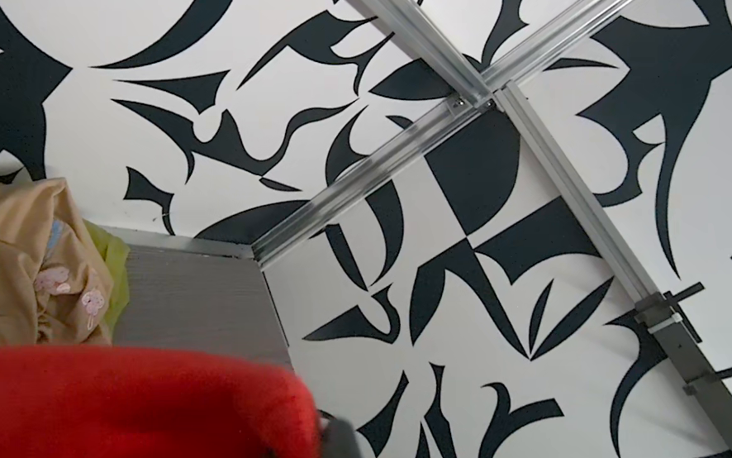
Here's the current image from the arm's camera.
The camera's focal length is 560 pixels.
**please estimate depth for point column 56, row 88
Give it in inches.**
17.5 inches

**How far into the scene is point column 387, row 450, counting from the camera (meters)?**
0.817 meters

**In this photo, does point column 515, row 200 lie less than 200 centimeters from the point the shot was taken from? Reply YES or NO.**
YES

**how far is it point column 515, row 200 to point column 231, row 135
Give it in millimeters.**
383 millimeters

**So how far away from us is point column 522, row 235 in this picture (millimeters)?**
759 millimeters

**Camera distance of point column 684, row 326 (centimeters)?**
65.2 centimeters

